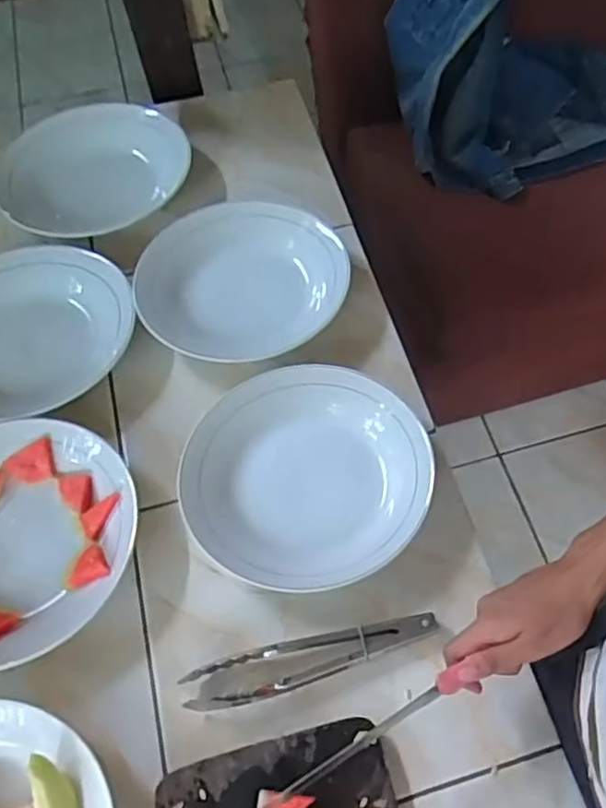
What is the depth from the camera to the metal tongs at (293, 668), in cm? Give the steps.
Edge pixels: (190, 695), (439, 624)
True size across the line of sight ≈ 21.1 cm
Size in pixels = √((439 - 190)² + (695 - 624)²) = 259 px
Focal length ≈ 690 px
Distance = focal length · true size / size in pixels = 690 · 21.1 / 259 = 56.2 cm
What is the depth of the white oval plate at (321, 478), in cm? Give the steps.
Edge pixels: (176, 478), (435, 478)
True size across the line of sight ≈ 23.5 cm
Size in pixels = 435 - 176 = 259 px
Distance = focal length · true size / size in pixels = 690 · 23.5 / 259 = 62.6 cm
